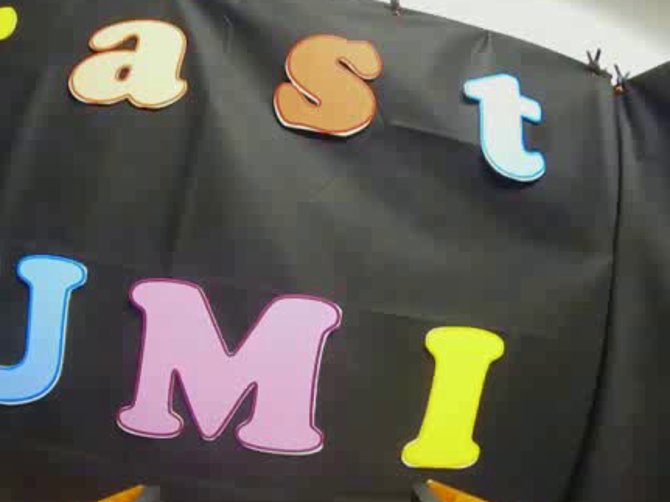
In this image, the depth of the point at column 519, row 490 is roughly 84cm.
The point at column 146, row 280 appears at a camera distance of 80cm.
Between the point at column 591, row 182 and the point at column 344, row 252, the one lying at greater depth is the point at column 591, row 182.
The distance from the point at column 150, row 460 to the point at column 324, row 317 is 41cm.
The depth at the point at column 362, row 425 is 81cm.
